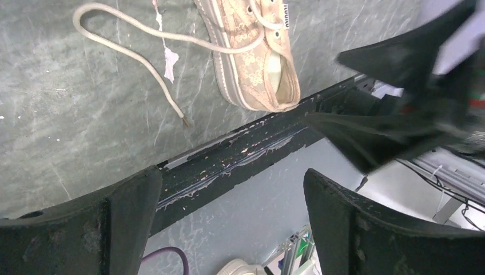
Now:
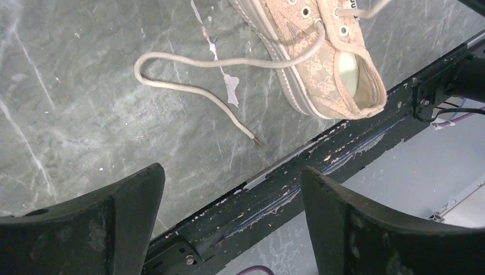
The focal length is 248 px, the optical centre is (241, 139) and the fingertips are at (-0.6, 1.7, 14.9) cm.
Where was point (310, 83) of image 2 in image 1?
[242, 73]
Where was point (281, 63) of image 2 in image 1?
[221, 48]
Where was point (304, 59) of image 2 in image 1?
[242, 51]
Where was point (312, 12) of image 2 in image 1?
[255, 11]
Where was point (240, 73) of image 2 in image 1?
[181, 51]
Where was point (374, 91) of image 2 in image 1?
[291, 92]
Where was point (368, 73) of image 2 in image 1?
[289, 76]
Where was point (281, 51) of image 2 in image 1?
[223, 38]
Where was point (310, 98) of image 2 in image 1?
[240, 87]
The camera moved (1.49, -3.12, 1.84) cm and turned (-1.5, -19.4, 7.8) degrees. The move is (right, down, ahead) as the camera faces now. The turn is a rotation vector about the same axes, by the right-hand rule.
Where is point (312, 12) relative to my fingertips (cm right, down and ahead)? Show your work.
Match in image 1: (255, 11)
Lens distortion: small
Without the rotation = (255, 11) rotated by (1.5, 19.4, -7.8) degrees = (325, -13)
Shift in y = -13 - 12 = -25 px
Pixels from centre = -13 - 139 = -152 px
Depth = (focal length * move down - pixels from centre * move ahead) / shift = (248 * (-3.12) - (-152) * 1.84) / (-25) = (-773.76 - (-279.68)) / (-25) = -494.08 / (-25) = 19.8 cm
Right of the camera = (x - centre x) * depth / focal length = (312 - 241) * 19.8 / 248 = 5.7 cm
Down from the camera = (y - centre y) * depth / focal length = (12 - 139) * 19.8 / 248 = -10.1 cm
Offset = (right, down, depth) - fingertips = (5.7, -10.1, 19.8) - (-0.6, 1.7, 14.9) = (6.3, -11.8, 4.9) cm
Between the fingers? no
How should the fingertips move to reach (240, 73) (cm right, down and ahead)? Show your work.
Match in image 1: (181, 51)
Lens distortion: small
Without the rotation = (181, 51) rotated by (1.5, 19.4, -7.8) degrees = (254, 50)
Shift in y = 50 - 73 = -23 px
Pixels from centre = 50 - 139 = -89 px
Depth = (focal length * move down - pixels from centre * move ahead) / shift = (248 * (-3.12) - (-89) * 1.84) / (-23) = (-773.76 - (-163.76)) / (-23) = -610 / (-23) = 26.5 cm
Right of the camera = (x - centre x) * depth / focal length = (240 - 241) * 26.5 / 248 = -0.1 cm
Down from the camera = (y - centre y) * depth / focal length = (73 - 139) * 26.5 / 248 = -7.1 cm
Offset = (right, down, depth) - fingertips = (-0.1, -7.1, 26.5) - (-0.6, 1.7, 14.9) = (0.5, -8.8, 11.6) cm
Between the fingers? no
